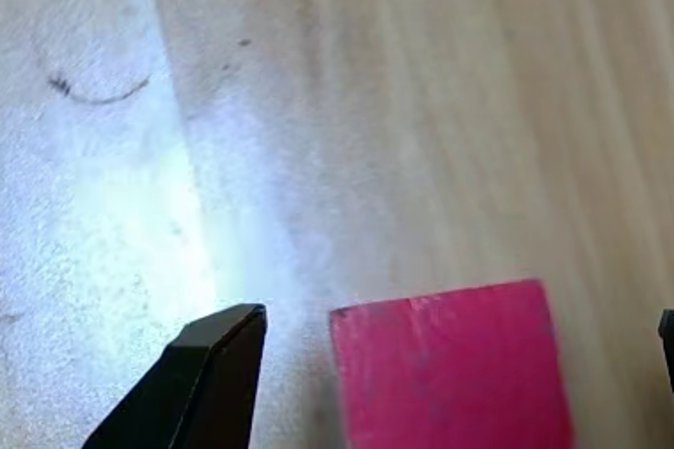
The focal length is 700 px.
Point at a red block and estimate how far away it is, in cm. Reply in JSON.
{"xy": [456, 409], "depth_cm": 12.5}
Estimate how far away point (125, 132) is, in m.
0.17
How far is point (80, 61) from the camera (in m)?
0.17
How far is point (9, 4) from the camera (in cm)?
16.6
